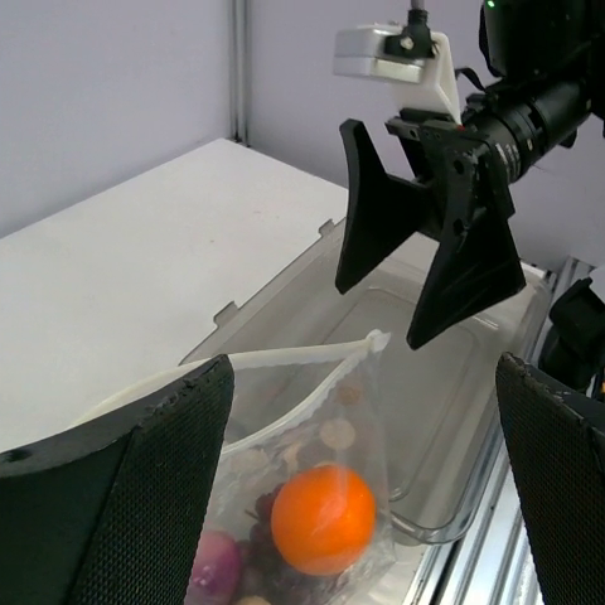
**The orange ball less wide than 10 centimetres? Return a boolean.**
True

